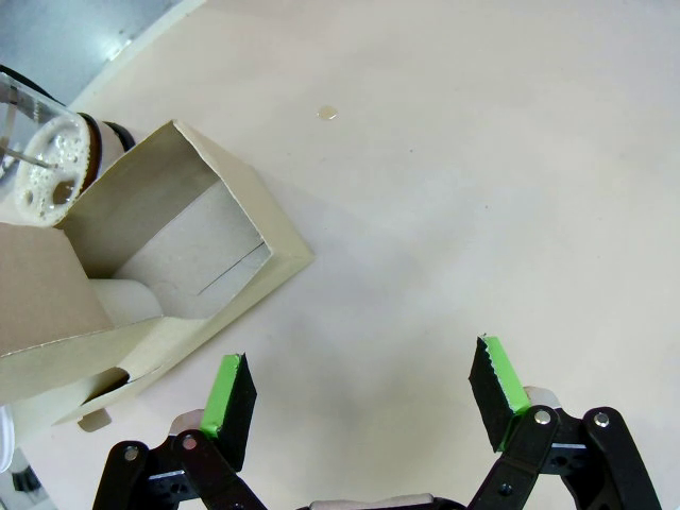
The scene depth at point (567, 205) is 22.3 cm.
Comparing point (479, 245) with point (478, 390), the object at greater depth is point (479, 245).
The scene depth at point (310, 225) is 24.8 cm.
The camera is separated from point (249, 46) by 26.3 cm.
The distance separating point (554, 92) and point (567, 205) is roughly 8.3 cm.
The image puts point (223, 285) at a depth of 25.5 cm.
